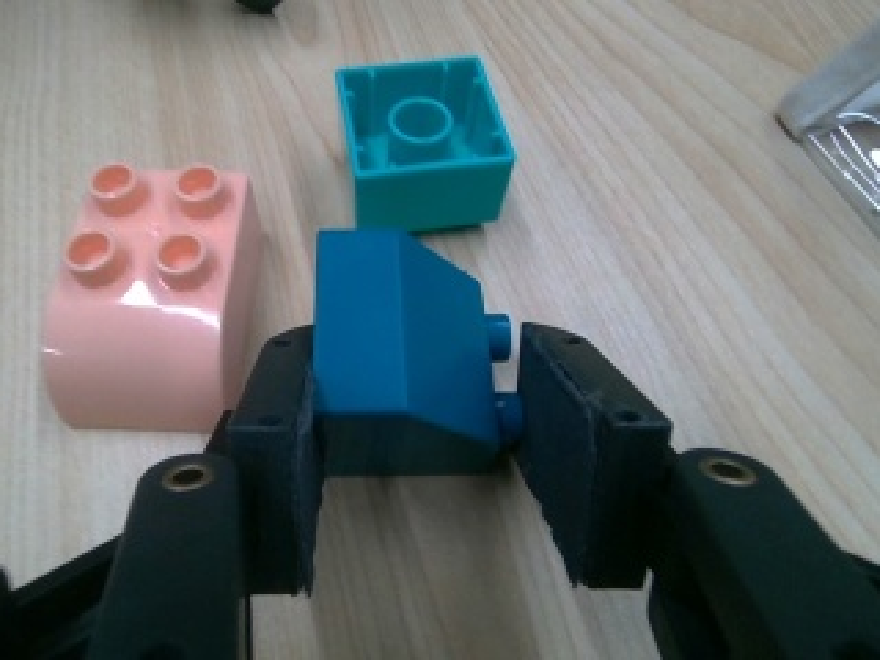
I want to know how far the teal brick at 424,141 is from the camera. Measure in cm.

Roughly 11.8 cm from the viewpoint.

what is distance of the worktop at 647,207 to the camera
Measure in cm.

It's 13.8 cm away.

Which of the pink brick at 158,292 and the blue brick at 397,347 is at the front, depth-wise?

The blue brick sits closer.

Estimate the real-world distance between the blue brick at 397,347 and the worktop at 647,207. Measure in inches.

Around 3.5 in, point to point.

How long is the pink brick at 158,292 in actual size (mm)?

close to 49 mm

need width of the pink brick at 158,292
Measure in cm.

Probably around 3.4 cm.

